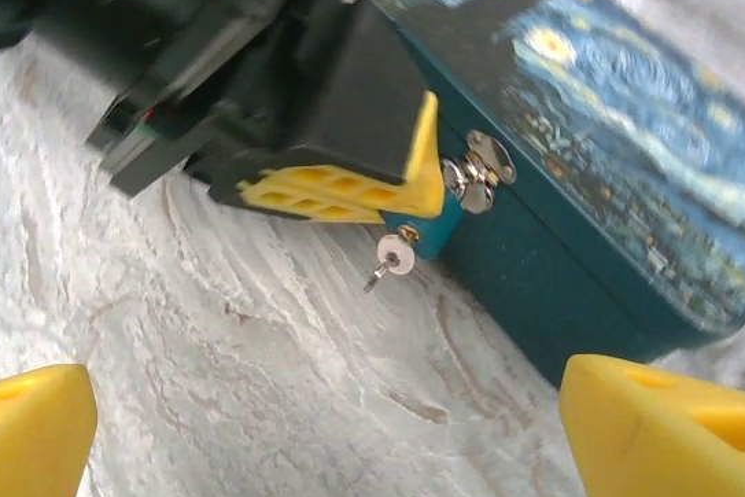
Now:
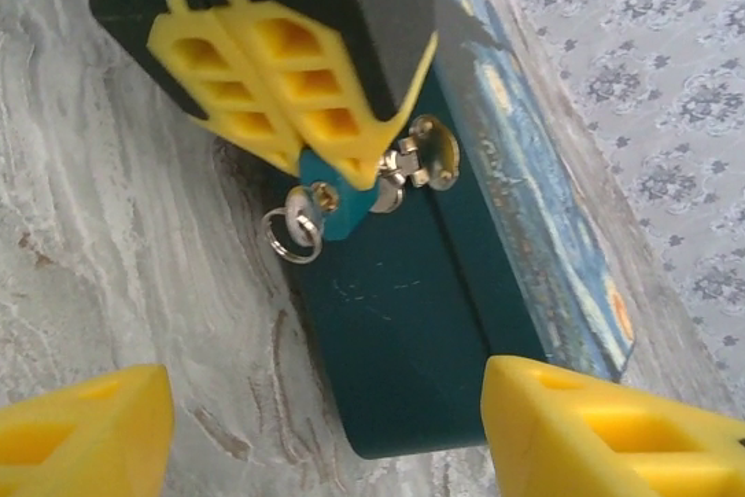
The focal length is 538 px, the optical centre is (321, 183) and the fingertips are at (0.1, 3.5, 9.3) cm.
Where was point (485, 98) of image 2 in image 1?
[530, 73]
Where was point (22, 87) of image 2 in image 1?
[190, 206]
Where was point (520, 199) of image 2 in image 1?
[595, 149]
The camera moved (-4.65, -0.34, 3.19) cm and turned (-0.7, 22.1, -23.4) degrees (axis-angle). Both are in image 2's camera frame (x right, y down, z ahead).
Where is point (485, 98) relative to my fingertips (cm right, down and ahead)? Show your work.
In image 1: (530, 73)
Lens distortion: small
With the camera's turn undone = (530, 73) rotated by (0.7, -22.1, 23.4) degrees = (343, 120)
Parallax in x = 343 − 485 = -142 px
Pixels from centre = 343 − 321 = 22 px
Depth = (focal length × move right − pixels from centre × move ahead) / parallax = (538 × (-4.65) − 22 × 3.19) / (-142) = (-2501.7 − 70.18) / (-142) = -2571.88 / (-142) = 18.1 cm
Right of the camera = (x − centre x) × depth / focal length = (485 − 321) × 18.1 / 538 = 5.5 cm
Down from the camera = (y − centre y) × depth / focal length = (98 − 183) × 18.1 / 538 = -2.9 cm
From the fingertips = (right, down, depth) − fingertips = (5.5, -2.9, 18.1) − (0.1, 3.5, 9.3) = (5.4, -6.4, 8.8) cm
Would the fingertips close on that exact spot? no
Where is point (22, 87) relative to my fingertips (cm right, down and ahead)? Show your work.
In image 1: (190, 206)
Lens distortion: small
With the camera's turn undone = (190, 206) rotated by (0.7, -22.1, 23.4) degrees = (-57, 91)
Parallax in x = -57 − 22 = -79 px
Pixels from centre = -57 − 321 = -378 px
Depth = (focal length × move right − pixels from centre × move ahead) / parallax = (538 × (-4.65) − (-378) × 3.19) / (-79) = (-2501.7 − (-1205.82)) / (-79) = -1295.88 / (-79) = 16.4 cm
Right of the camera = (x − centre x) × depth / focal length = (22 − 321) × 16.4 / 538 = -9.1 cm
Down from the camera = (y − centre y) × depth / focal length = (87 − 183) × 16.4 / 538 = -2.9 cm
From the fingertips = (right, down, depth) − fingertips = (-9.1, -2.9, 16.4) − (0.1, 3.5, 9.3) = (-9.2, -6.4, 7.1) cm
Would the fingertips close on that exact spot? no
